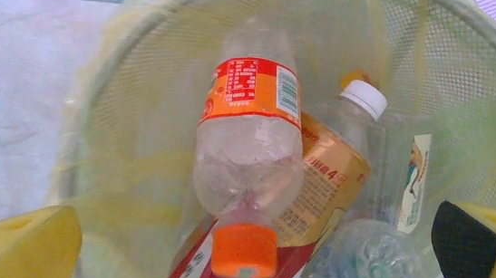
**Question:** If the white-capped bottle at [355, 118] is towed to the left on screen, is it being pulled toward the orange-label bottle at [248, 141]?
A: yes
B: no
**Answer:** A

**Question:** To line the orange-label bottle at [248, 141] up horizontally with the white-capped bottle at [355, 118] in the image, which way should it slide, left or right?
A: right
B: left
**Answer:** A

